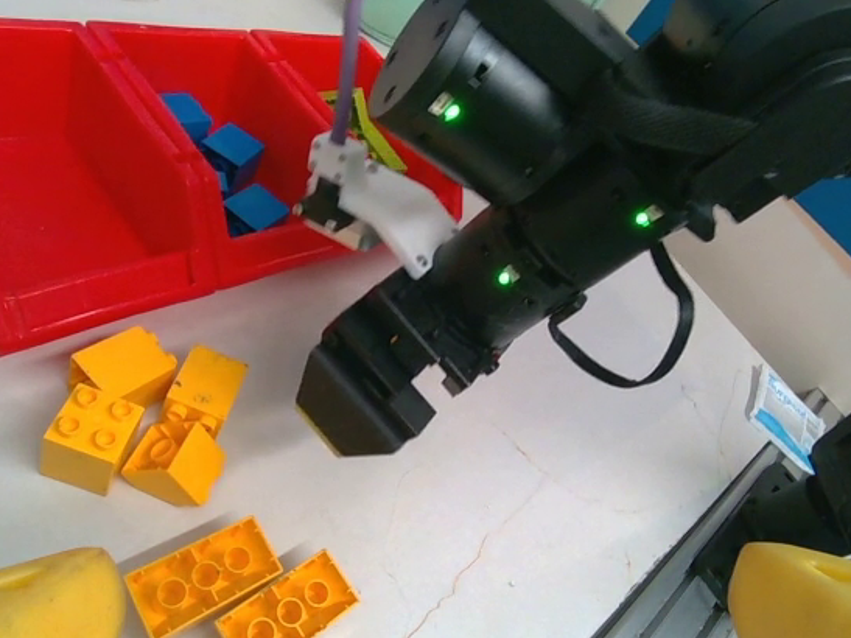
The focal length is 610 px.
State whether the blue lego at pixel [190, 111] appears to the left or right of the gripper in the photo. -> Left.
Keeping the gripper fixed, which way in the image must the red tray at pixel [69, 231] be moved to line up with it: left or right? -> Right.
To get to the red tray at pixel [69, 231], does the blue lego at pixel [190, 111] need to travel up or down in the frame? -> Down.
